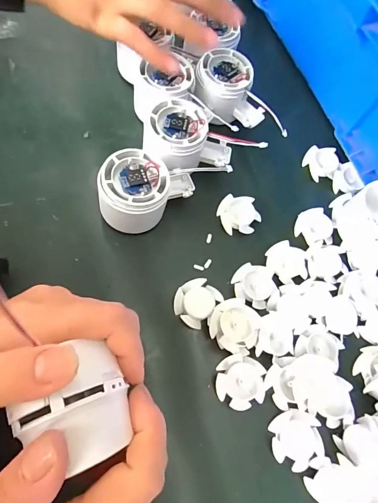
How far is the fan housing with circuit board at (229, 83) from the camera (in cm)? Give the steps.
Opposite edges: (229, 48), (229, 122)
Physical span ≈ 7.9 cm
Apparent span = 122 - 48 = 74 px
Focal length ≈ 330 px
Distance from the camera = focal length · physical span / apparent span = 330 · 7.9 / 74 = 35.2 cm
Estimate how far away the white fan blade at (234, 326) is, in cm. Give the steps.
Opposite edges: (233, 298), (233, 354)
Physical span ≈ 4.6 cm
Apparent span = 354 - 298 = 56 px
Distance from the camera = focal length · physical span / apparent span = 330 · 4.6 / 56 = 27.1 cm
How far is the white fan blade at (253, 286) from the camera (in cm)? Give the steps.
Opposite edges: (234, 273), (272, 294)
Physical span ≈ 3.9 cm
Apparent span = √((272 - 234)² + (294 - 273)²) = 43 px
Distance from the camera = focal length · physical span / apparent span = 330 · 3.9 / 43 = 29.9 cm
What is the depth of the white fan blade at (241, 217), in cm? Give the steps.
Opposite edges: (216, 214), (260, 215)
Physical span ≈ 4.3 cm
Apparent span = √((260 - 216)² + (215 - 214)²) = 44 px
Distance from the camera = focal length · physical span / apparent span = 330 · 4.3 / 44 = 32.2 cm
